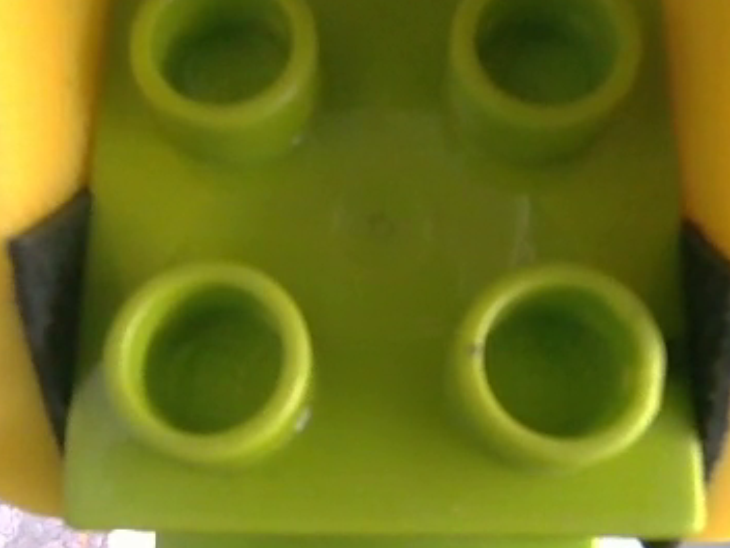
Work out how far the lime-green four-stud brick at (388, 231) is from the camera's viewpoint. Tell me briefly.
Depth: 1.6 inches.
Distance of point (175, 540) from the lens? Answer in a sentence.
The depth is 1.9 inches.
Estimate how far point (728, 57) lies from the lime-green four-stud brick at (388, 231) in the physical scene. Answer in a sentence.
That's roughly 0.7 inches.
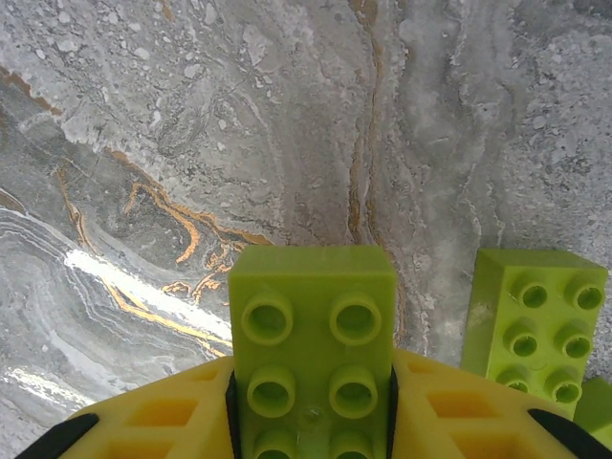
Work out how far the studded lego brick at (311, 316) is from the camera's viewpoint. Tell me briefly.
Depth: 3.0 inches.
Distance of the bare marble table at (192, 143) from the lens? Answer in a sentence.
The depth is 4.7 inches.
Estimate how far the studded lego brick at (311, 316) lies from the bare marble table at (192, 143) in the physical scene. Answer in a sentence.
That's roughly 2.9 inches.
